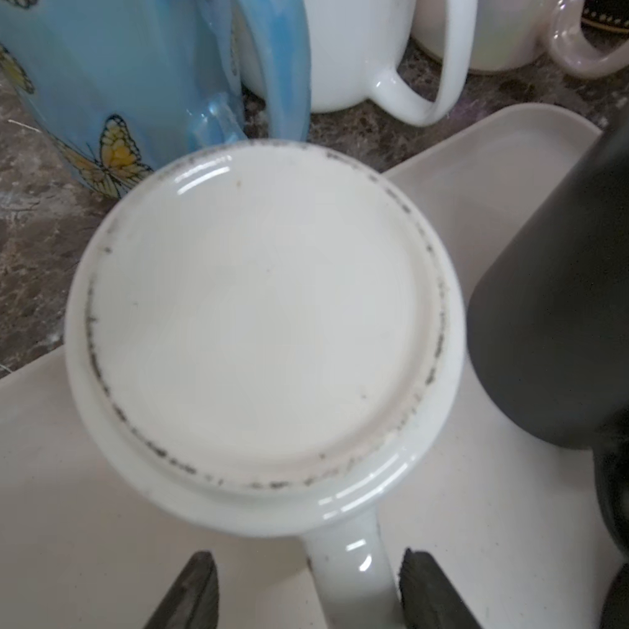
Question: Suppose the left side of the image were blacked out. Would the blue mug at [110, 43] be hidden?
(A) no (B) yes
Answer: (B)

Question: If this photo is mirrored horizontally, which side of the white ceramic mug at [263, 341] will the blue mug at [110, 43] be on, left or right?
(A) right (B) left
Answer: (A)

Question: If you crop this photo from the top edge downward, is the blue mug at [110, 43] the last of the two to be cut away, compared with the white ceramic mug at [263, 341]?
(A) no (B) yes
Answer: (A)

